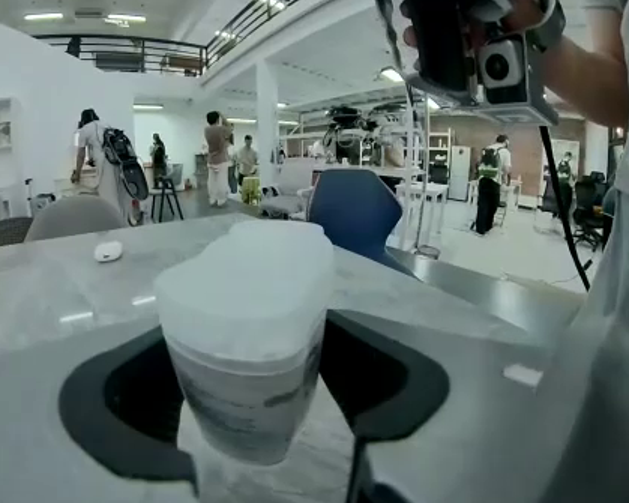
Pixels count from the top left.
Input: At what distance from the camera does the cotton swab container at pixel column 245, row 368 appear in feet? Reply in plain English.
Output: Looks like 0.5 ft.
Input: Say how far pixel column 204, row 57 is from pixel column 359, row 274. (in feet) Reply in plain English.
Output: Approximately 20.2 ft.
Input: Measure how much further back pixel column 204, row 57 is relative to pixel column 95, row 240. (in feet) Reply in plain English.
Output: It's 11.0 ft farther away.
Input: is pixel column 320, row 212 nearer to camera compared to pixel column 359, row 274
Answer yes or no.
Output: no
Input: Is pixel column 116, row 107 nearer to the point the photo was taken from than pixel column 120, row 63? Answer yes or no.
Output: yes
Input: how about pixel column 282, row 168, is it farther than 12 ft from the camera
Answer yes or no.
Output: no
Input: Between pixel column 95, row 240 and the cotton swab container at pixel column 245, row 368, how far is it in feet? Reply in plain English.
Output: ~1.4 ft
